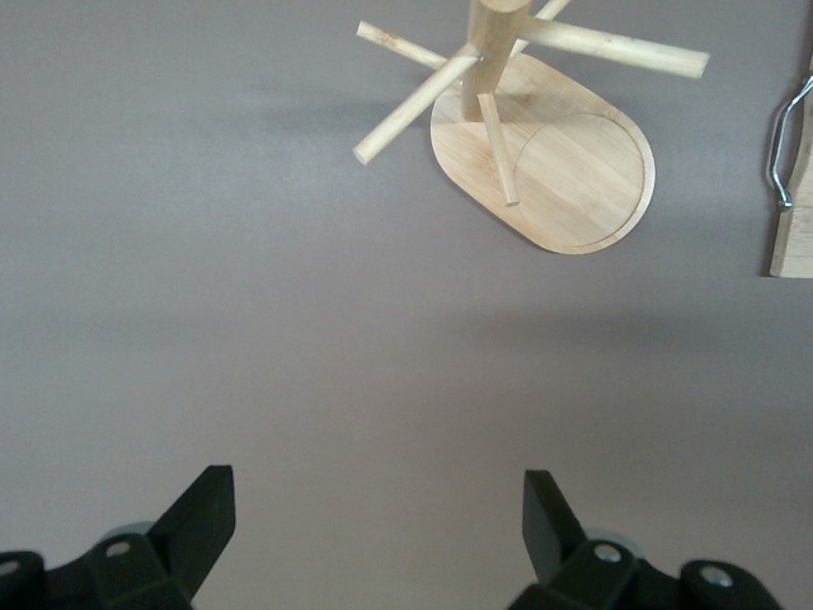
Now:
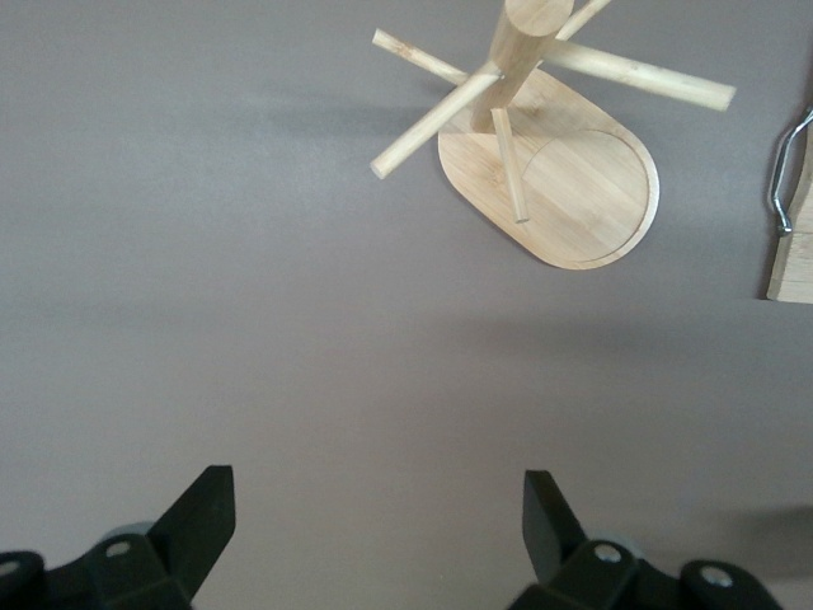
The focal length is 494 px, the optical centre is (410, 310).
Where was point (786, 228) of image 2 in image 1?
[787, 202]
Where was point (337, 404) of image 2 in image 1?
[342, 398]
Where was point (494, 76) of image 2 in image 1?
[473, 58]
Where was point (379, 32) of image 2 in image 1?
[363, 24]
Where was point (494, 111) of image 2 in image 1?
[481, 96]
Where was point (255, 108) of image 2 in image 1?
[249, 108]
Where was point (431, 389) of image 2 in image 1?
[435, 380]
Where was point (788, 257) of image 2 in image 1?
[789, 232]
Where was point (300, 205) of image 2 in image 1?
[297, 202]
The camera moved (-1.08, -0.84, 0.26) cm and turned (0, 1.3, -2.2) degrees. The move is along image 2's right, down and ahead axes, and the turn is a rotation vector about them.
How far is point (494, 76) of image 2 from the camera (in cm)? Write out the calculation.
In image 1: (473, 58)
Lens distortion: small
Without the rotation = (473, 58) rotated by (0, -1.3, 2.2) degrees = (471, 61)
Parallax in x = 471 − 494 = -23 px
Pixels from centre = 471 − 410 = 61 px
Depth = (focal length × move right − pixels from centre × move ahead) / parallax = (494 × (-1.08) − 61 × 0.26) / (-23) = (-533.52 − 15.86) / (-23) = -549.38 / (-23) = 23.9 cm
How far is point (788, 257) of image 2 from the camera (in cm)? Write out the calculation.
In image 1: (789, 232)
Lens distortion: small
Without the rotation = (789, 232) rotated by (0, -1.3, 2.2) degrees = (774, 247)
Parallax in x = 774 − 788 = -14 px
Pixels from centre = 774 − 410 = 364 px
Depth = (focal length × move right − pixels from centre × move ahead) / parallax = (494 × (-1.08) − 364 × 0.26) / (-14) = (-533.52 − 94.64) / (-14) = -628.16 / (-14) = 44.9 cm
